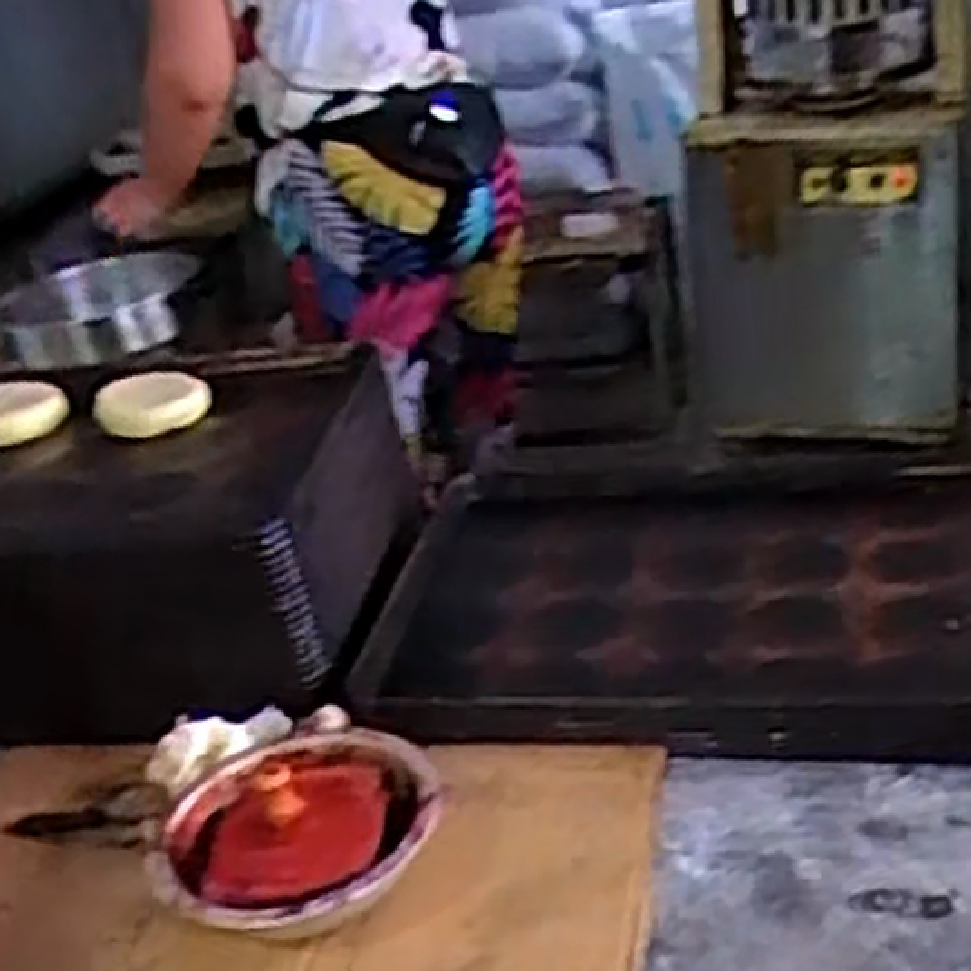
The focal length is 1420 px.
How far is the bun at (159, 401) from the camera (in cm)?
130.5
